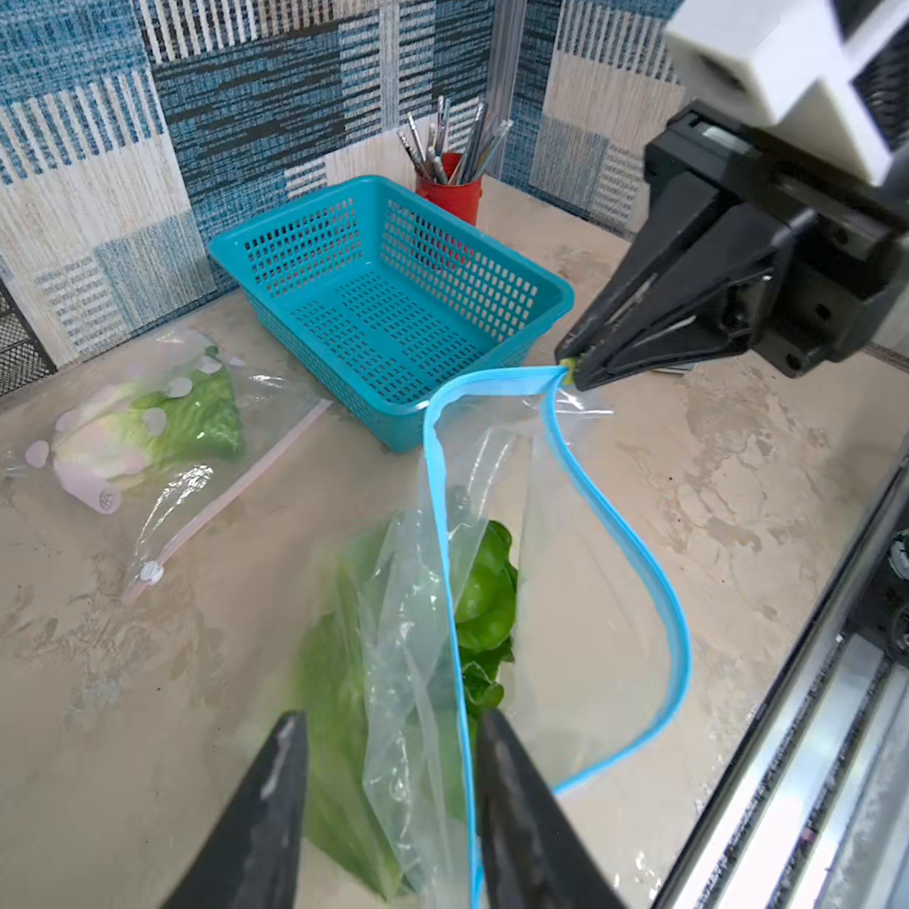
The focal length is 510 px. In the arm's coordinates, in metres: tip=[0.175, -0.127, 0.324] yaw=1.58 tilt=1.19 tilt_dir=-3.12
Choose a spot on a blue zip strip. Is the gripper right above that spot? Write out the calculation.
Blue zip strip: pixel (535, 380)
Going straight down, the gripper lands at: (400, 861)
Error right in the image: about 0.056 m
Error up in the image: about 0.126 m
Image right, in the arm's axes = (cos(yaw), sin(yaw)) = (cos(1.58), sin(1.58)) = (-0.009, 1.000)
Image up, in the arm's axes = (-sin(yaw), cos(yaw)) = (-1.000, -0.009)
Move = error right * image right + error up * image up = 0.056 * (-0.009, 1.000) + 0.126 * (-1.000, -0.009) = (-0.127, 0.055) m
Goal = tip + move = (0.175, -0.127) + (-0.127, 0.055) = (0.048, -0.072) m
Distance to move = sqrt((-0.127)^2 + 0.055^2) = 0.138 m
Lined up (within 0.02 m)? 0.138 >= 0.02, so no
